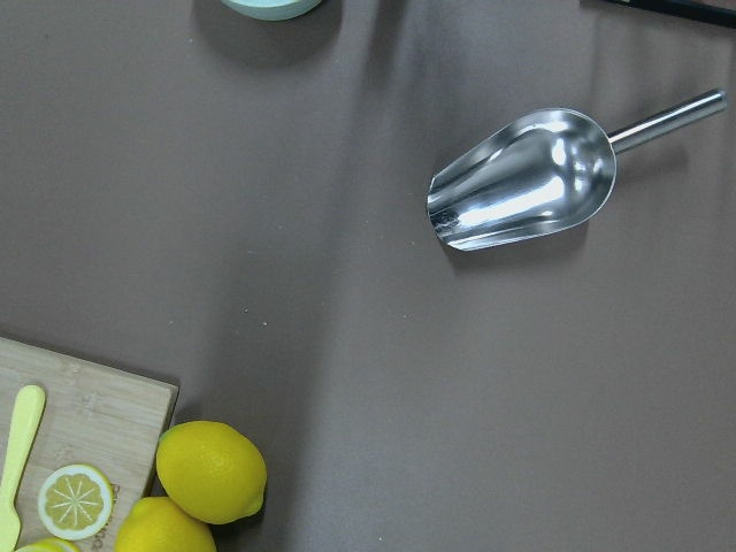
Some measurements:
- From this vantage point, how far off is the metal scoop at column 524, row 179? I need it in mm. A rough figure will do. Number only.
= 432
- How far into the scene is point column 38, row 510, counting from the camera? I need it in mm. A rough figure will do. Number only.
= 417
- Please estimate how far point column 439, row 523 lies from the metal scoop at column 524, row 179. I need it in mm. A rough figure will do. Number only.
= 288
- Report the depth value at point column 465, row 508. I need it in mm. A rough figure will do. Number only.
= 432
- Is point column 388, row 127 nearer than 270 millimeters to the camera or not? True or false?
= False
